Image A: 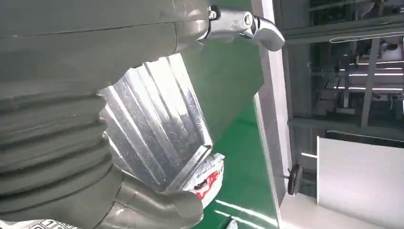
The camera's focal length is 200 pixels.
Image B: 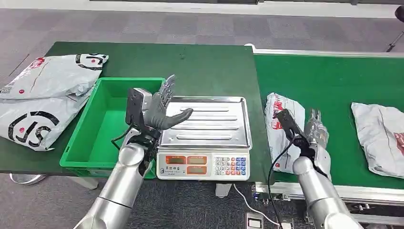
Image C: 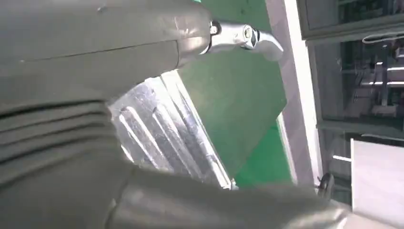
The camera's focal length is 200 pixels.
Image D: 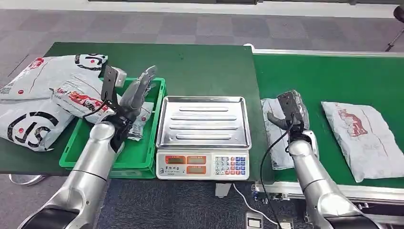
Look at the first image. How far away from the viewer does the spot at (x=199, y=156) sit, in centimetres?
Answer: 38.1
